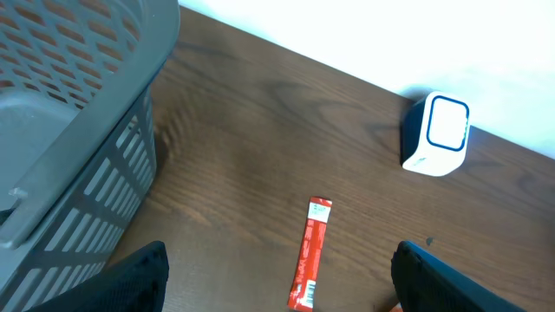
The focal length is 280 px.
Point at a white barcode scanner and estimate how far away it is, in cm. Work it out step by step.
Pixel: (436, 124)
Opposite edges: (429, 174), (440, 92)
Apparent span = √((440 − 429)² + (174 − 92)²) = 83 px
True span ≈ 14.1 cm
Depth = focal length × true span / apparent span = 280 × 14.1 / 83 = 47.6 cm
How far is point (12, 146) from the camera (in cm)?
34.4
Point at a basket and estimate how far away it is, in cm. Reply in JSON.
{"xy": [85, 48], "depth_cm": 24.8}
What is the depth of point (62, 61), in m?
0.283
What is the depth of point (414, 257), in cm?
8.2
